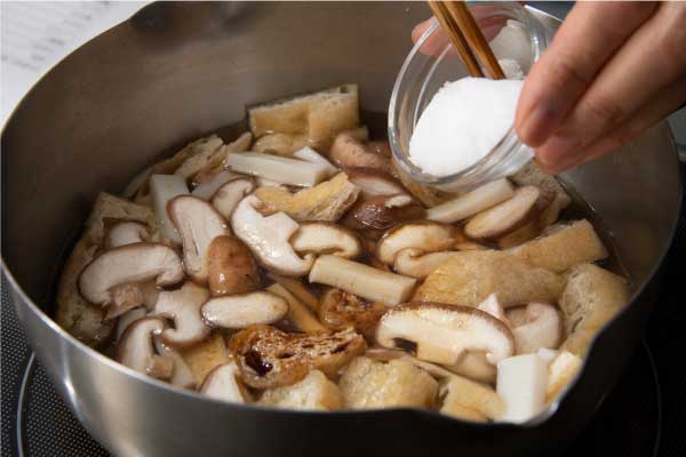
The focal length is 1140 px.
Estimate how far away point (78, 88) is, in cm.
43.5
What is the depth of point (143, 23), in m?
0.45
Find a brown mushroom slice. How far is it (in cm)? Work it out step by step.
Location: (445, 331)
Endpoints: (379, 325), (513, 341)
Span in the image = sqrt((513 - 379)^2 + (341 - 325)^2) = 135 px
True span: about 4.5 cm
Depth = focal length * true span / span in the image = 1140 * 4.5 / 135 = 38.0 cm
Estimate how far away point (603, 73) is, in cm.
33.0
